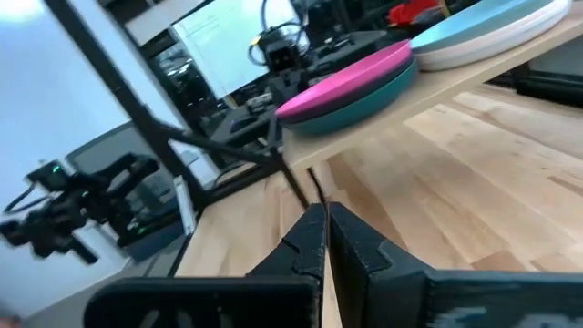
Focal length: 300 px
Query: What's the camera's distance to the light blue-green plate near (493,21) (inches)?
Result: Around 12.0in.
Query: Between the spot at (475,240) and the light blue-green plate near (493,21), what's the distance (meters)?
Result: Close to 0.232m.
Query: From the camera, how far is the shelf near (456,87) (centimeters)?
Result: Close to 31.6cm.
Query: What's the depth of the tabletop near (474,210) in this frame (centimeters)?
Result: That's 35.3cm.
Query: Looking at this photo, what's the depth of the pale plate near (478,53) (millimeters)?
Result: Around 324mm.
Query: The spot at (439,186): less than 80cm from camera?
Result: yes
